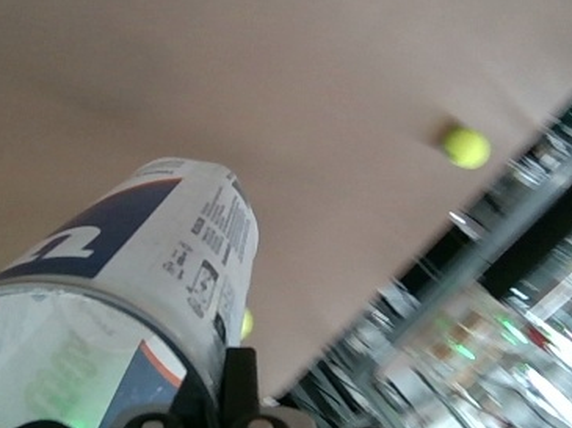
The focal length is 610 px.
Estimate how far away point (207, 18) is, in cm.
53.6
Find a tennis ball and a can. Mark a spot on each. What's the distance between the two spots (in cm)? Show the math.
Tennis ball: at (467, 146), depth ≈ 100.2 cm
Can: at (123, 306), depth ≈ 13.2 cm
Gap in the image plane ≈ 37.8 cm
Depth gap = 100.2 - 13.2 = 87.0 cm
Distance = sqrt(gap in the image plane^2 + depth gap^2) = sqrt(37.8^2 + 87.0^2) = 94.9 cm
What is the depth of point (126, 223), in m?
0.17
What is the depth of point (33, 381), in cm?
18.6
